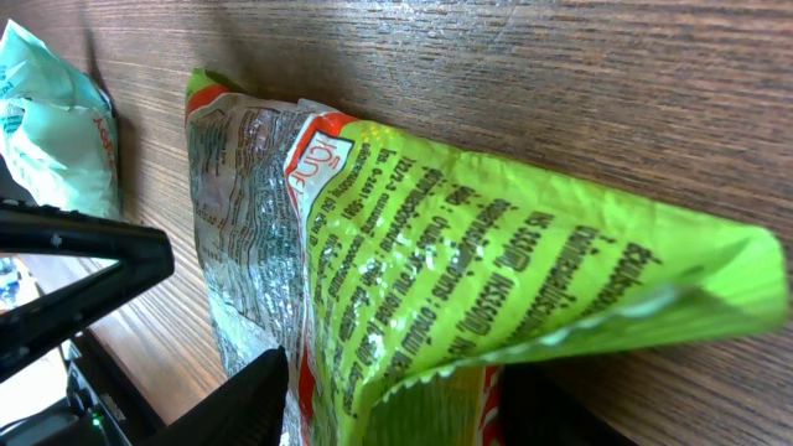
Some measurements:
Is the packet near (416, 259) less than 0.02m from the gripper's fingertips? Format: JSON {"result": false}
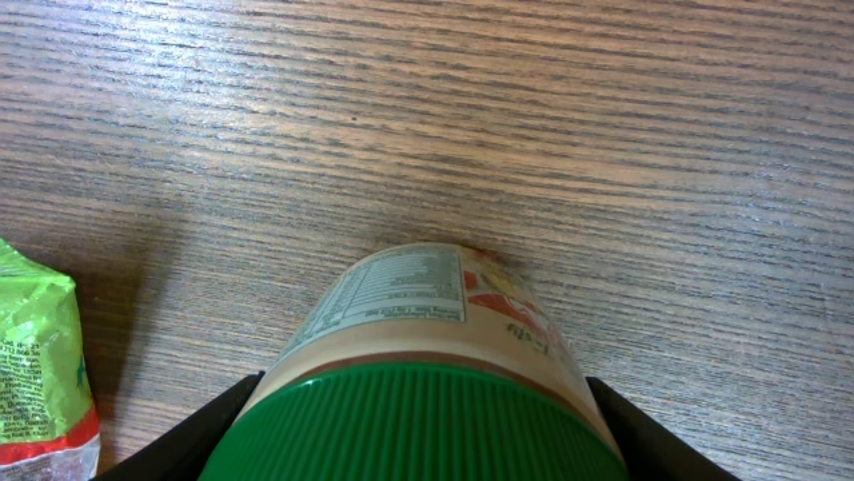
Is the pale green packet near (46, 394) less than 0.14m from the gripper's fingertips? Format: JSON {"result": true}
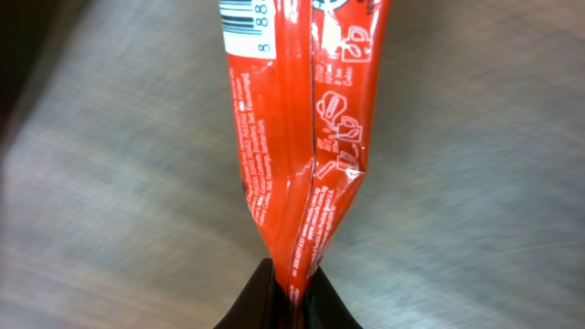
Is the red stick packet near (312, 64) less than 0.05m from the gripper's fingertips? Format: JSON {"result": false}
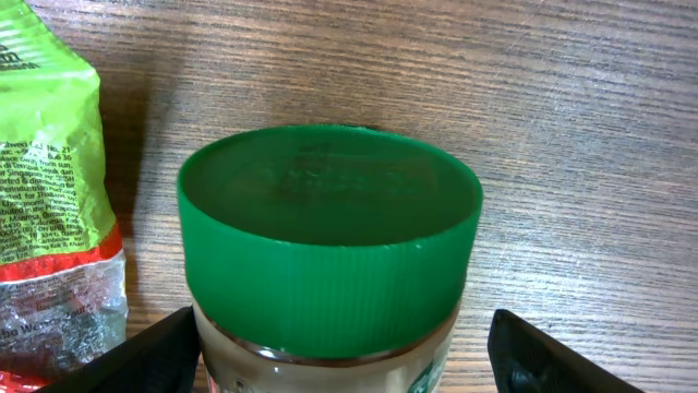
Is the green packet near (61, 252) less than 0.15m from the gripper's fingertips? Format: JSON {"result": true}
